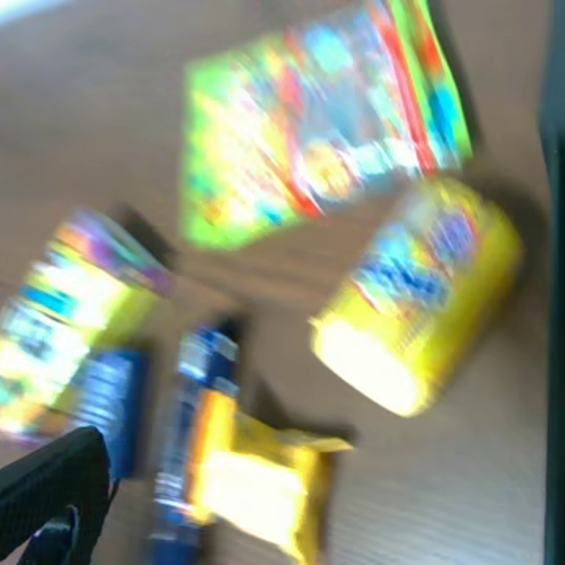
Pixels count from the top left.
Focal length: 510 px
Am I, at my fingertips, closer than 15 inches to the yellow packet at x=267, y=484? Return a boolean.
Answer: true
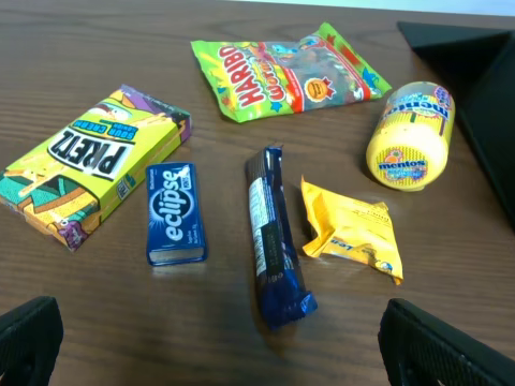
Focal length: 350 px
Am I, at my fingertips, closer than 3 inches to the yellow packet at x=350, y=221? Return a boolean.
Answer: false
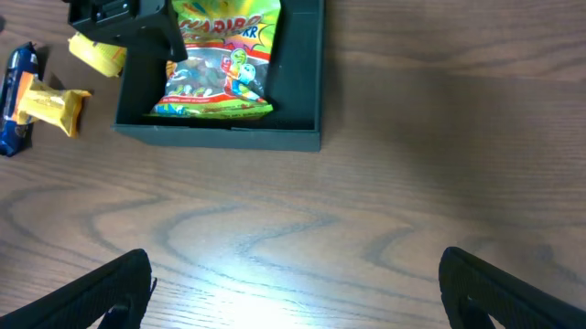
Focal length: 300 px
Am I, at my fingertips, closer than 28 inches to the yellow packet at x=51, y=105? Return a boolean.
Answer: true
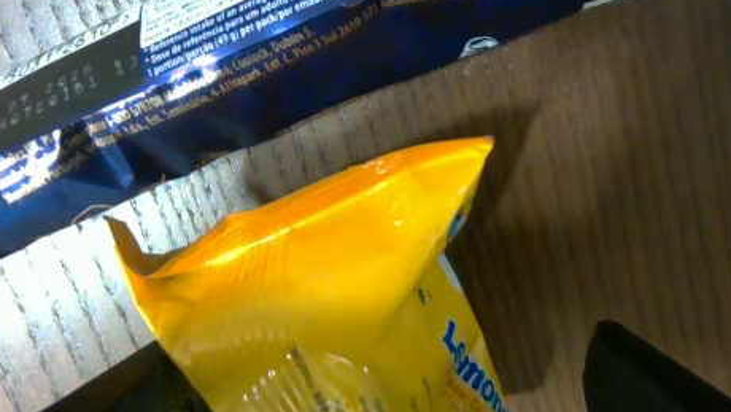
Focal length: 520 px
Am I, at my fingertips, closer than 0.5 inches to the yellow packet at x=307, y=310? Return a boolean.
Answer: false
